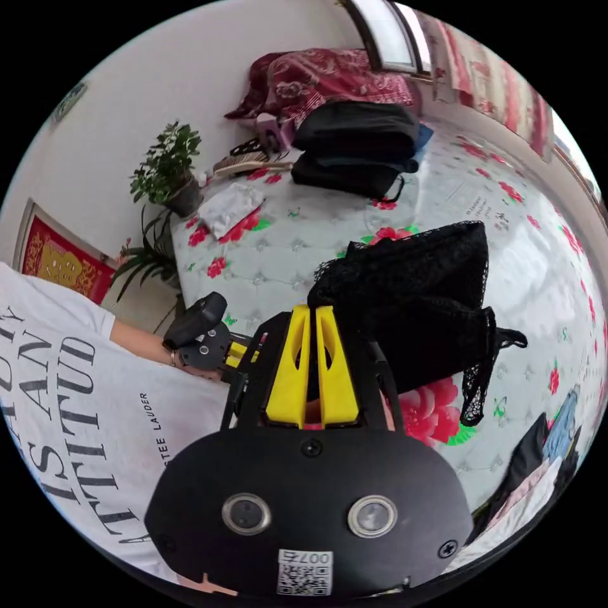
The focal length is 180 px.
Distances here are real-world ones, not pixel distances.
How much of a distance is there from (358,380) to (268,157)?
1.080m

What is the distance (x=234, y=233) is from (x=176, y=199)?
0.429 meters

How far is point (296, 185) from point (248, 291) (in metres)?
0.465

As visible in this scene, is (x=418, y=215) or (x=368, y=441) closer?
(x=368, y=441)

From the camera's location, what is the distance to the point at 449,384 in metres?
0.274

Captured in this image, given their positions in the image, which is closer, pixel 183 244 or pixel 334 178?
pixel 334 178

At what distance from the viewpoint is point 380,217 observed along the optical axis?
0.451 m

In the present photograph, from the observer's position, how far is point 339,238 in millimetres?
459

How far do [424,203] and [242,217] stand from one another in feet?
2.076

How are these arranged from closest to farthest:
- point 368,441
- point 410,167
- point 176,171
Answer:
point 368,441 < point 410,167 < point 176,171

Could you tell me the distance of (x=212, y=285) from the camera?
51.8 cm

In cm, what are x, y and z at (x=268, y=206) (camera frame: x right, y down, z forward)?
(-13.7, -38.3, 58.8)

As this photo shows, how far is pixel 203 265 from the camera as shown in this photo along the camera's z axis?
570 millimetres

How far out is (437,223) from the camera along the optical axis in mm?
400

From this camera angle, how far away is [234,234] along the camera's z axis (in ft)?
1.908

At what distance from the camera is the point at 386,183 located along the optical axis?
0.421 metres

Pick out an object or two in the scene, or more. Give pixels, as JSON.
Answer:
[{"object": "skirt", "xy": [417, 297]}, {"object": "potted plant", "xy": [168, 168]}]

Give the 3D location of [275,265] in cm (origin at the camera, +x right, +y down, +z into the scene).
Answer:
(-8.3, -12.6, 48.1)
